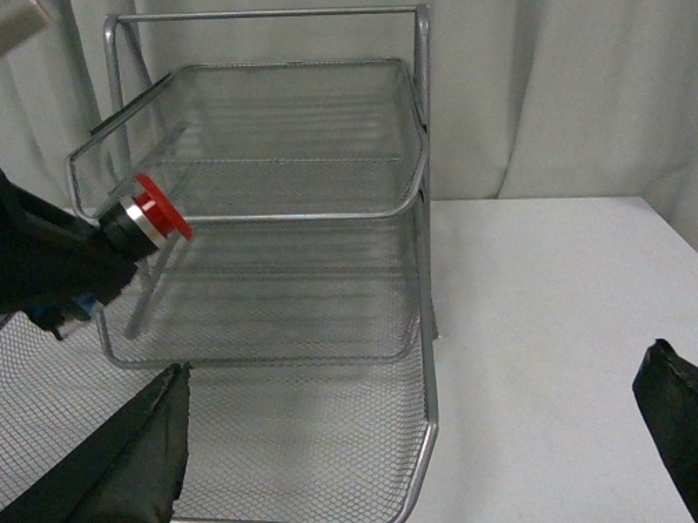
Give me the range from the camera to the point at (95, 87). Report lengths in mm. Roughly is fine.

611 mm from the camera.

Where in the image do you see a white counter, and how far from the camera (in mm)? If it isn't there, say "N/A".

(552, 306), 520 mm

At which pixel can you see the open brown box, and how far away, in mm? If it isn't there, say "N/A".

N/A

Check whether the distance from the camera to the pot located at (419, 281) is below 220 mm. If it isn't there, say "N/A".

N/A

